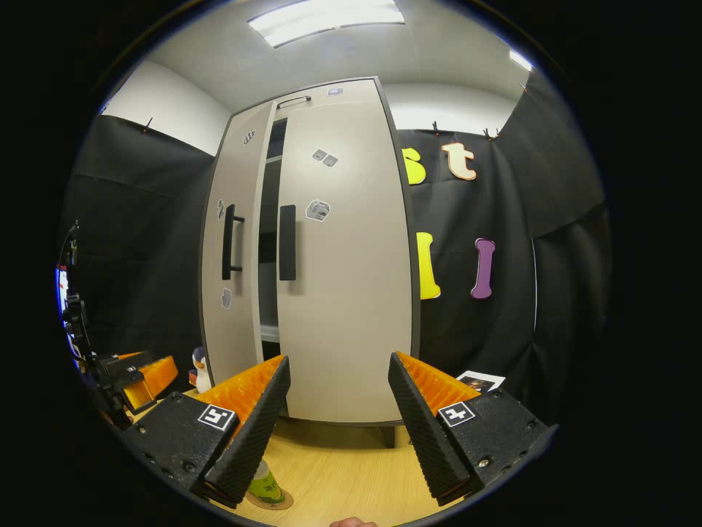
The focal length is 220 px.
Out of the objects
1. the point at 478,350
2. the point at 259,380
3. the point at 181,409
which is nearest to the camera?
the point at 181,409

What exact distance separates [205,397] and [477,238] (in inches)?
38.16

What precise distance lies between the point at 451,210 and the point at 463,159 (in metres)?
0.326

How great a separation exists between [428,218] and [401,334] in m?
0.630

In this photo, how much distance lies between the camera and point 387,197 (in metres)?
0.359

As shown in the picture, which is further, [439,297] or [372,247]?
[439,297]

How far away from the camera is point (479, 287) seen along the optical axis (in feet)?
2.625

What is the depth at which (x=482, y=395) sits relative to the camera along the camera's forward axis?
71 millimetres

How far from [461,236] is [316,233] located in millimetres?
677

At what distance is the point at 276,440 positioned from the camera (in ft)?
1.139

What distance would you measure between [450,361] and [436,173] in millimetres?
924

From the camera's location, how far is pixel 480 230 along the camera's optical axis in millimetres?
800

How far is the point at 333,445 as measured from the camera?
346mm

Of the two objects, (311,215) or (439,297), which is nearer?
(311,215)

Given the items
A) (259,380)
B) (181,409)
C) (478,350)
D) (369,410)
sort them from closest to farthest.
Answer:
1. (181,409)
2. (259,380)
3. (369,410)
4. (478,350)

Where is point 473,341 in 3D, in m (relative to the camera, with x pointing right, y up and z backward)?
(0.551, -0.369, -0.798)

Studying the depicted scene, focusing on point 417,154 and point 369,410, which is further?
point 417,154

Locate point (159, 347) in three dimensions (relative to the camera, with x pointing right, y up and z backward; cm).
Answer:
(-72.9, -34.6, -52.2)

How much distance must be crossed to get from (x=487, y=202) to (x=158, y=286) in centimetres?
137.8

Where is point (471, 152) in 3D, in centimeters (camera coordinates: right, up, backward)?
(59.6, 62.4, -79.3)

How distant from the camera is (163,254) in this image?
56.6 centimetres

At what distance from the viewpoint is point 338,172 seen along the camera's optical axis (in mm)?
374

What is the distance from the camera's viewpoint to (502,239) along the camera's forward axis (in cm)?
78.7
